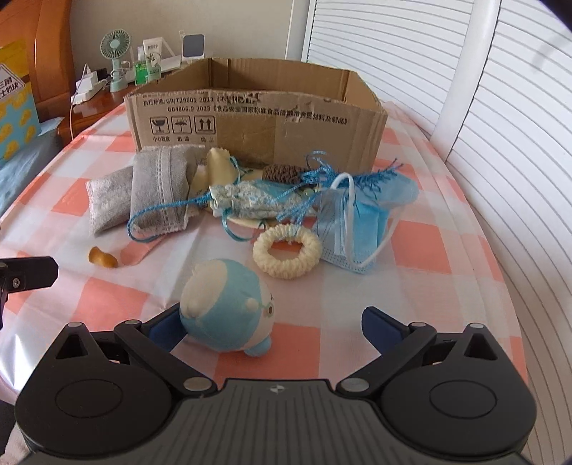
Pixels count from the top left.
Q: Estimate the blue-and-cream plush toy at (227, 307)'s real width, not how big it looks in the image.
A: The blue-and-cream plush toy at (227, 307): about 4.1 cm.
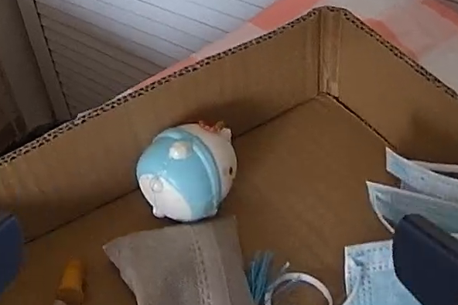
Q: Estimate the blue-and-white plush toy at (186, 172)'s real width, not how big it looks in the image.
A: The blue-and-white plush toy at (186, 172): about 4.7 cm.
